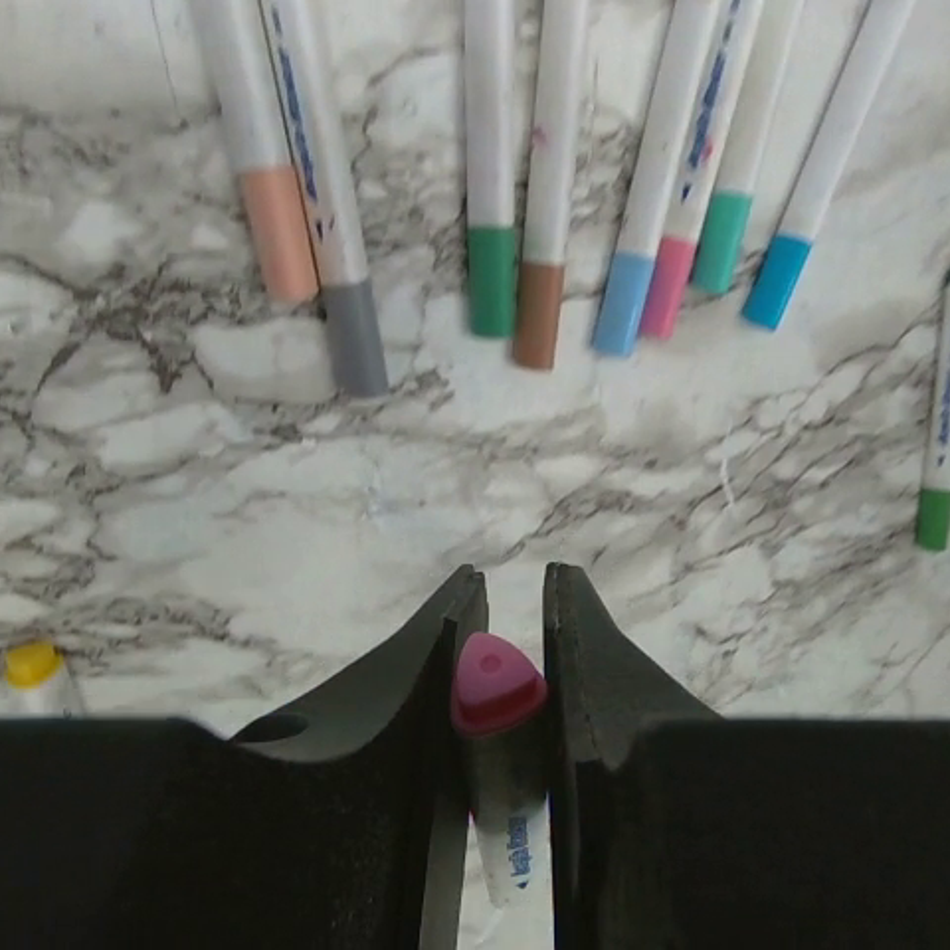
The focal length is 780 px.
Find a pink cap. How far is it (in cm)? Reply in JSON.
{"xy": [675, 256], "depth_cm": 23.4}
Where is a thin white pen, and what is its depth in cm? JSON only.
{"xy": [311, 119], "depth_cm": 17.8}
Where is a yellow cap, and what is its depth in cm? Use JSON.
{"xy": [34, 662], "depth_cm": 18.9}
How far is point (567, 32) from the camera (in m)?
0.199
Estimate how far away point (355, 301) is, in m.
0.195
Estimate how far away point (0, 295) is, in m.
0.170
